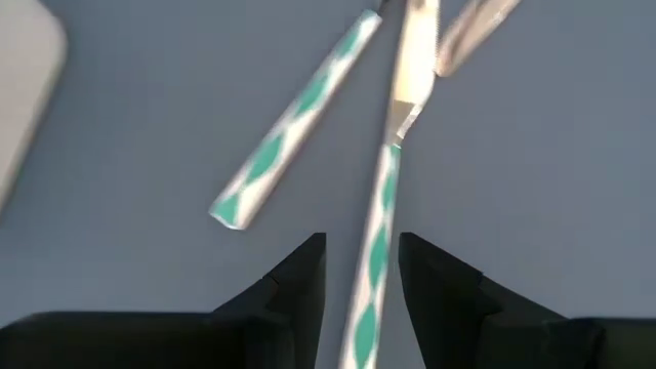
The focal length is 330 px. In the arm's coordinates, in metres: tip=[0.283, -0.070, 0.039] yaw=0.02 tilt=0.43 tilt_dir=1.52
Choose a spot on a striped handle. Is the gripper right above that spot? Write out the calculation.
Striped handle: at (238, 203)
Where the gripper would land: (349, 237)
Gap right in the image ~ -0.051 m
Gap up in the image ~ 0.016 m
Image right, in the arm's axes = (cos(yaw), sin(yaw)) = (cos(0.02), sin(0.02)) = (1.000, 0.020)
Image up, in the arm's axes = (-sin(yaw), cos(yaw)) = (-0.020, 1.000)
Move = gap right * image right + gap up * image up = -0.051 * (1.000, 0.020) + 0.016 * (-0.020, 1.000) = (-0.051, 0.015) m
Goal = tip + move = (0.283, -0.070) + (-0.051, 0.015) = (0.232, -0.055) m
Distance to move = sqrt((-0.051)**2 + 0.015**2) = 0.053 m
Lined up (within 0.02 m)? 0.053 >= 0.02, so no
